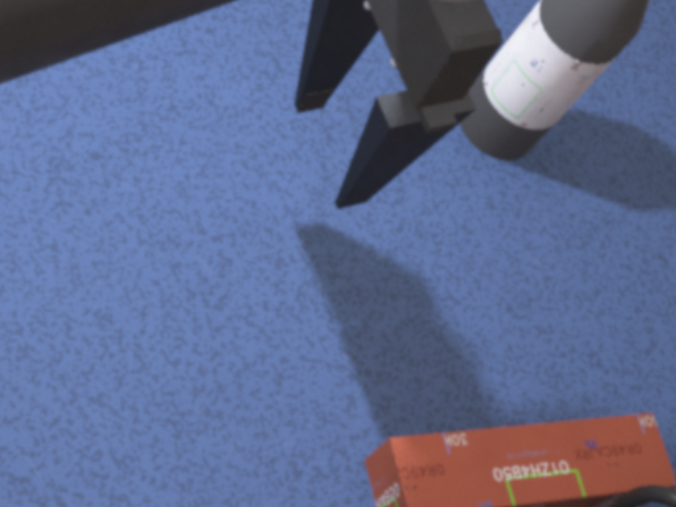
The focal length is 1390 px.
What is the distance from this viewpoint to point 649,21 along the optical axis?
109.2 centimetres

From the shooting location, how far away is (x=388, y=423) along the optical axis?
0.828m

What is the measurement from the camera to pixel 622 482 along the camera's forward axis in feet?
2.709

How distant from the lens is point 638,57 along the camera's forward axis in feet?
3.501

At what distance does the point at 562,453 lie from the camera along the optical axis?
0.819 meters

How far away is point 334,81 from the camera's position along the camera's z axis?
77.7 centimetres

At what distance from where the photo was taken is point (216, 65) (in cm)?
90.7

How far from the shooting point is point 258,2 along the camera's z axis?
0.948 metres
